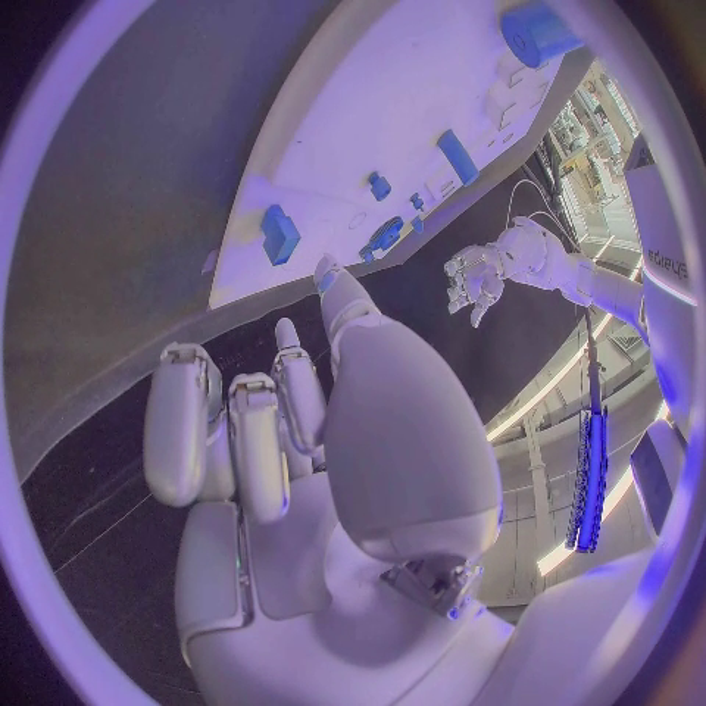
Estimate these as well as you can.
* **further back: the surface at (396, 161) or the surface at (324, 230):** surface at (324, 230)
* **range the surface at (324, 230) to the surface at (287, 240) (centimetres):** 9
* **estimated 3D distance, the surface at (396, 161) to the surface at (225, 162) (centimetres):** 11
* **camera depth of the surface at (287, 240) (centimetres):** 10
